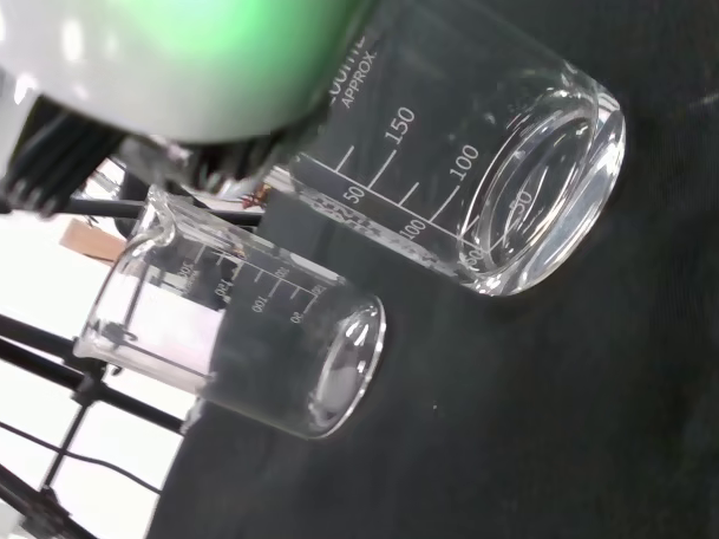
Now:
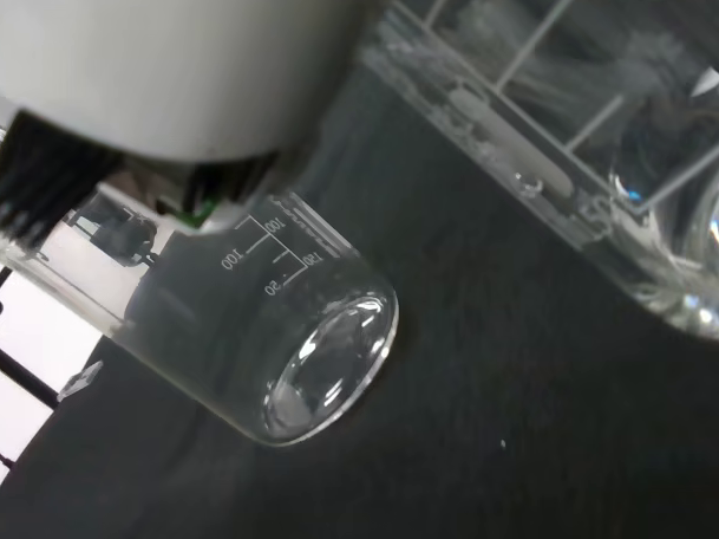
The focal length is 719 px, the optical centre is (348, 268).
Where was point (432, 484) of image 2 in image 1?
[404, 445]
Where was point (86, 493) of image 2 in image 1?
[210, 503]
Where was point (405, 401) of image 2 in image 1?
[390, 388]
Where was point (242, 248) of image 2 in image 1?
[265, 294]
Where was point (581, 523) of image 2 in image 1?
[474, 452]
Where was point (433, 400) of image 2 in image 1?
[405, 384]
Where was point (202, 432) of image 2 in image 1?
[277, 438]
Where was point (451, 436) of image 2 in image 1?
[414, 409]
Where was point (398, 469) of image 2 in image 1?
[387, 440]
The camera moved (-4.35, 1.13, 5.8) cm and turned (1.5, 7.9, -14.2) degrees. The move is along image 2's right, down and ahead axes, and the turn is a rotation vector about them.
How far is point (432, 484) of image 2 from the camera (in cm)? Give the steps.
Same point in image 1: (404, 445)
Lens distortion: small
Corrected for the turn = (404, 445) rotated by (-1.5, -7.9, 14.2) degrees = (258, 462)
Shift in x = 258 - 432 = -174 px
Pixels from centre = 258 - 348 = -90 px
Depth = (focal length * move right - pixels from centre * move ahead) / shift = (719 * (-4.35) - (-90) * 5.8) / (-174) = (-3127.65 - (-522)) / (-174) = -2605.65 / (-174) = 15.0 cm
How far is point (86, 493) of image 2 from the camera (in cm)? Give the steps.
Same point in image 1: (210, 503)
Lens distortion: small
Corrected for the turn = (210, 503) rotated by (-1.5, -7.9, 14.2) degrees = (43, 479)
Shift in x = 43 - 86 = -43 px
Pixels from centre = 43 - 348 = -305 px
Depth = (focal length * move right - pixels from centre * move ahead) / shift = (719 * (-4.35) - (-305) * 5.8) / (-43) = (-3127.65 - (-1769)) / (-43) = -1358.65 / (-43) = 31.6 cm
